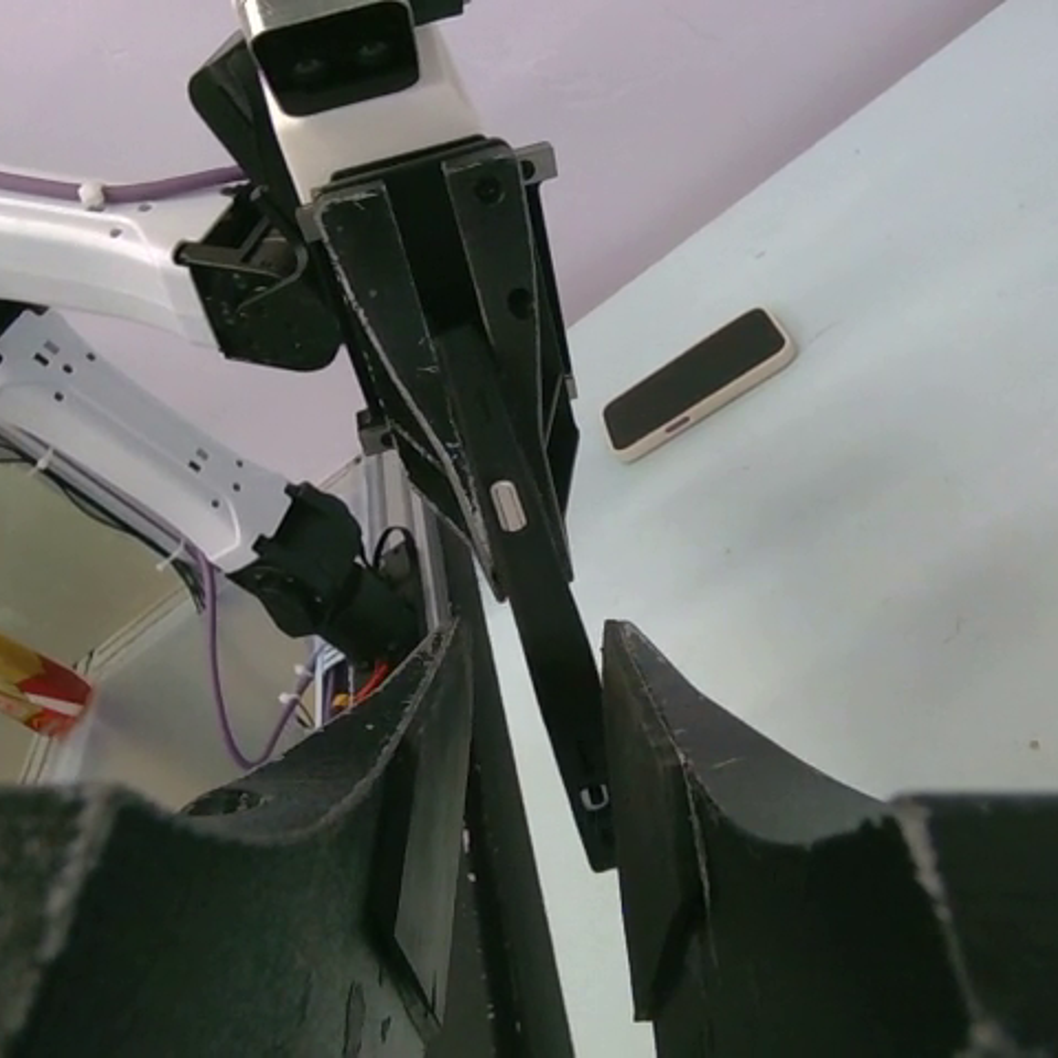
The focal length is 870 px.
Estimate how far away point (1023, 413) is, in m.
0.461
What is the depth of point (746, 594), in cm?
49.9
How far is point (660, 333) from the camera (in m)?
0.725
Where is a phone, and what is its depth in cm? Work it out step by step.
Pixel: (750, 347)
Endpoints: (609, 439), (784, 328)
Size in pixels = sqrt((784 - 609)^2 + (439 - 328)^2) = 207 px
True size: about 14.9 cm
Depth = focal length * true size / size in pixels = 870 * 14.9 / 207 = 62.6 cm
